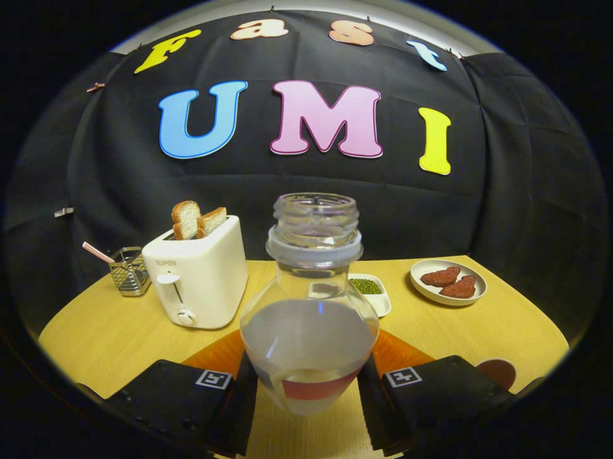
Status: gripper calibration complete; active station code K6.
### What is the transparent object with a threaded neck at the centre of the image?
It is a clear, uncapped bottle.

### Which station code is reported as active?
Station code K6.

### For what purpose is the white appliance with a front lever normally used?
It is normally used for browning slices of bread.

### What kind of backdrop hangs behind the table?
A black fabric backdrop hangs behind the table.

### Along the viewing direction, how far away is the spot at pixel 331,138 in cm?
57.0

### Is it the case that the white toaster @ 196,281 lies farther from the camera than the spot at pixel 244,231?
no

